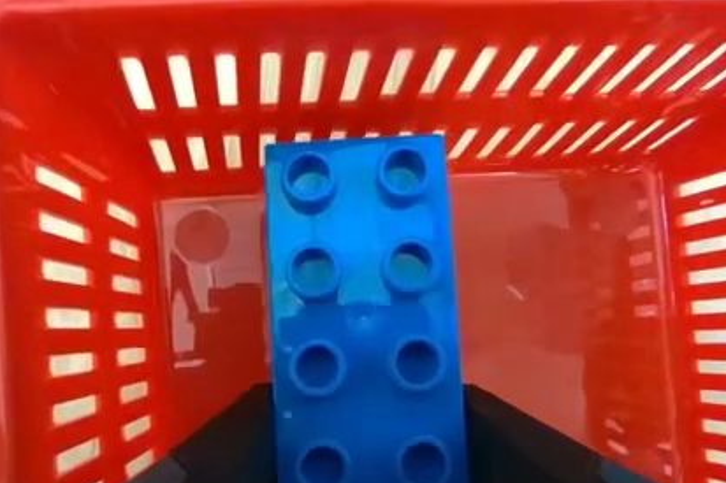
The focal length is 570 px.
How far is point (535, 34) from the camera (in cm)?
9.9
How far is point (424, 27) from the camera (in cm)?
9.4
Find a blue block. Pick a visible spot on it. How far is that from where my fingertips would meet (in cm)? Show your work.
Where the fingertips would meet: pixel (364, 417), depth: about 11.0 cm
Blue block: pixel (370, 427), depth: about 9.5 cm
Ahead = object depth - fingertip depth = 9.5 - 11.0 = -1.5 cm
Right of the fingertips: about 0.0 cm
Down from the fingertips: about -0.1 cm
Straight-line distance = sqrt(ahead^2 + right^2 + down^2) = sqrt((-1.5)^2 + 0.0^2 + (-0.1)^2) = 1.5 cm
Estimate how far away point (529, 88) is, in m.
0.12
